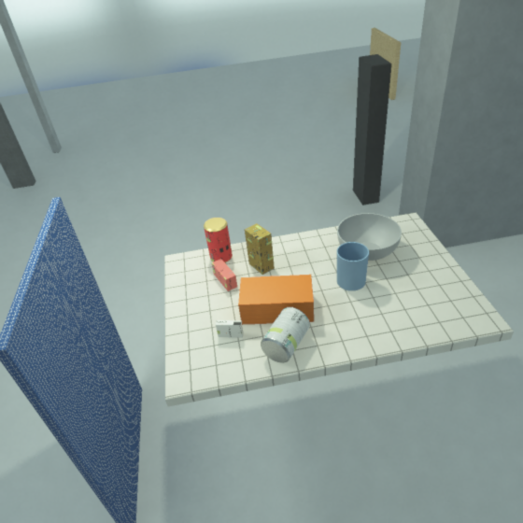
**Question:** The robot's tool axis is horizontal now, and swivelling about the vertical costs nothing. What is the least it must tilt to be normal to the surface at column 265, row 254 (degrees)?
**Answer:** 0

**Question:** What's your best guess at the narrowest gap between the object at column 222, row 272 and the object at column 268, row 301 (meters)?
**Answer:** 0.044

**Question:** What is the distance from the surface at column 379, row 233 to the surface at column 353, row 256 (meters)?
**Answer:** 0.170

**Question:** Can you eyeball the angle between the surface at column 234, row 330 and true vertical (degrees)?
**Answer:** 1

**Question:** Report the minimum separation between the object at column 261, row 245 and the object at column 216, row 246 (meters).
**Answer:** 0.058

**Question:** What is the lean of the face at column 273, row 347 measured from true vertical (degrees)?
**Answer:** 1

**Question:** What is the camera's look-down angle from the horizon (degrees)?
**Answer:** 39

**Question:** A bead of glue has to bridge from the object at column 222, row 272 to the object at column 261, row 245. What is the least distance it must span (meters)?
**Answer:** 0.073

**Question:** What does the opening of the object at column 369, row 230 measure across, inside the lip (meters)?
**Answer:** 0.167

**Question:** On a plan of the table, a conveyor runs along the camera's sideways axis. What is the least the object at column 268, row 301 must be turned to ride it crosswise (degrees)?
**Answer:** 84

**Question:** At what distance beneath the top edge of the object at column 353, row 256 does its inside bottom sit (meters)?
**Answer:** 0.093

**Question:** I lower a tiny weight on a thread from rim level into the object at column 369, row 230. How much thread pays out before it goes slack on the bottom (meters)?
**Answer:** 0.070

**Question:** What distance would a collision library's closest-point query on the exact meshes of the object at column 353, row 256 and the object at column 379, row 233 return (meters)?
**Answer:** 0.012

